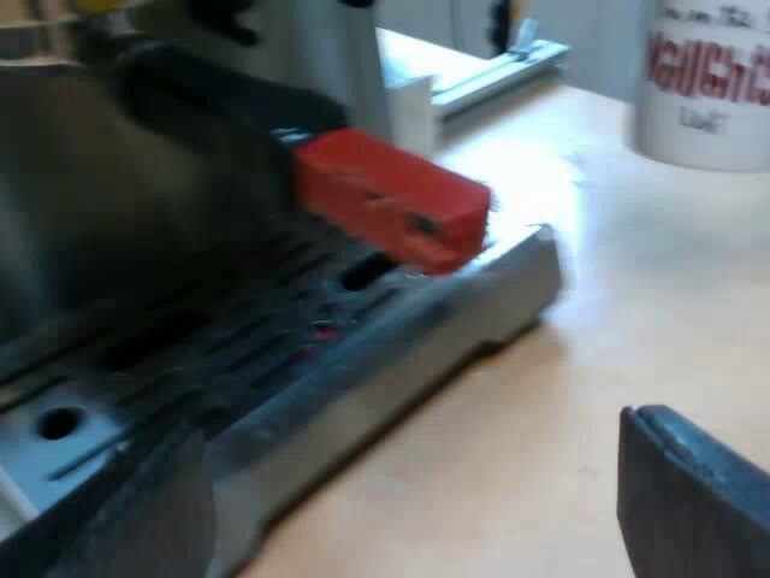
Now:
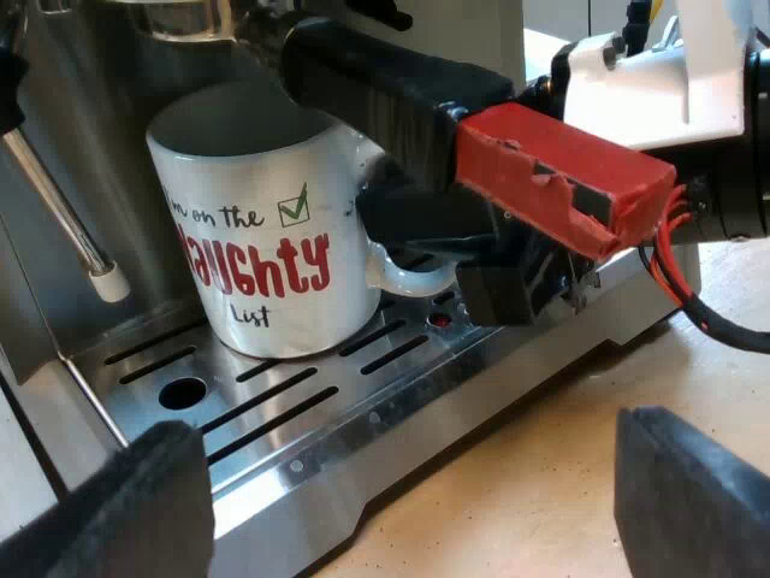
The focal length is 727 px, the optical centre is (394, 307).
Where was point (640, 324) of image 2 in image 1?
[515, 319]
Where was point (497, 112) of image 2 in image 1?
[333, 139]
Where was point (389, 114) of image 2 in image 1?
[229, 142]
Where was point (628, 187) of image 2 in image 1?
[454, 210]
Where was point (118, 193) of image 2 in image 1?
out of view
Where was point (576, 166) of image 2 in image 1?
[407, 191]
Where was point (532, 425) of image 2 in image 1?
[423, 424]
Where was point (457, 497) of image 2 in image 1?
[352, 504]
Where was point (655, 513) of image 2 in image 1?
on the gripper
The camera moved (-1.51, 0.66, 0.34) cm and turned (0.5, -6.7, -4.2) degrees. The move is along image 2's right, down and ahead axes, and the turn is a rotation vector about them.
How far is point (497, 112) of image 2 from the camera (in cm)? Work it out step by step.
In image 1: (333, 139)
Lens distortion: small
With the camera's turn undone = (333, 139) rotated by (-0.5, 6.7, 4.2) degrees = (430, 145)
Parallax in x = 430 - 497 = -67 px
Pixels from centre = 430 - 394 = 36 px
Depth = (focal length * move right - pixels from centre * move ahead) / parallax = (727 * (-1.51) - 36 * 0.34) / (-67) = (-1097.77 - 12.24) / (-67) = -1110.01 / (-67) = 16.6 cm
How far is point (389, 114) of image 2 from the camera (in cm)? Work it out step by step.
In image 1: (229, 142)
Lens distortion: small
With the camera's turn undone = (229, 142) rotated by (-0.5, 6.7, 4.2) degrees = (329, 143)
Parallax in x = 329 - 389 = -60 px
Pixels from centre = 329 - 394 = -65 px
Depth = (focal length * move right - pixels from centre * move ahead) / parallax = (727 * (-1.51) - (-65) * 0.34) / (-60) = (-1097.77 - (-22.1)) / (-60) = -1075.67 / (-60) = 17.9 cm
